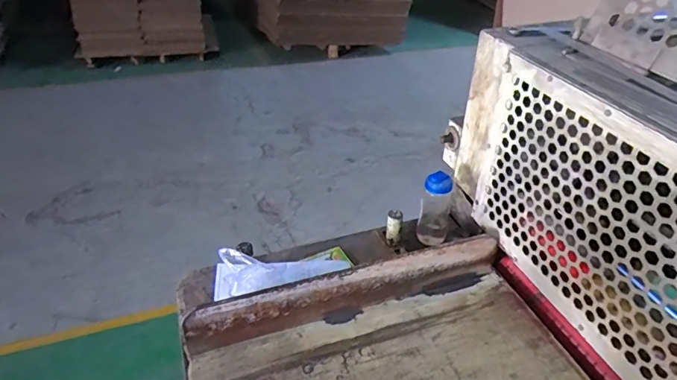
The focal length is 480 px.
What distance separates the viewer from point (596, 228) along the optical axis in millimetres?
766

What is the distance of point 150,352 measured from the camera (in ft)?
5.559

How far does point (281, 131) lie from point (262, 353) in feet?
7.027

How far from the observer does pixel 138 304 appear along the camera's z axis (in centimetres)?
178.5

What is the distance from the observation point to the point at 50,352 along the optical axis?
1.603 metres

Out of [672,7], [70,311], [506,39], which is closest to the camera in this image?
[672,7]

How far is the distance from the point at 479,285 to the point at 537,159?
1.053ft

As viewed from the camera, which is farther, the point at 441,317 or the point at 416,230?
the point at 416,230

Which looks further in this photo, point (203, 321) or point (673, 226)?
point (203, 321)

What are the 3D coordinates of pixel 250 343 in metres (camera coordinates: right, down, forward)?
(-0.169, 0.294, 0.914)

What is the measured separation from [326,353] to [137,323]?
3.672 feet

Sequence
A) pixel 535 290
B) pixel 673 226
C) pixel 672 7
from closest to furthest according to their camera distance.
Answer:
1. pixel 673 226
2. pixel 672 7
3. pixel 535 290

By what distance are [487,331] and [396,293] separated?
7.67 inches

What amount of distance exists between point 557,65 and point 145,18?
7.700ft

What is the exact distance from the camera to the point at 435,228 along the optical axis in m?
1.125

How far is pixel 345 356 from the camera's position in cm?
89.8

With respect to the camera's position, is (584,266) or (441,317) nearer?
(584,266)

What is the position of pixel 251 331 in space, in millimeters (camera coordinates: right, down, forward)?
(-166, 272, 913)

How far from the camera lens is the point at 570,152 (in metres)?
0.794

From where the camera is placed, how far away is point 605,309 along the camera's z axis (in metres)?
0.779

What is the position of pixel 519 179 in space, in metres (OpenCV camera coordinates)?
(0.354, -0.021, 0.933)

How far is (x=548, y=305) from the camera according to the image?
1013 mm

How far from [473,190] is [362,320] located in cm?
39.2
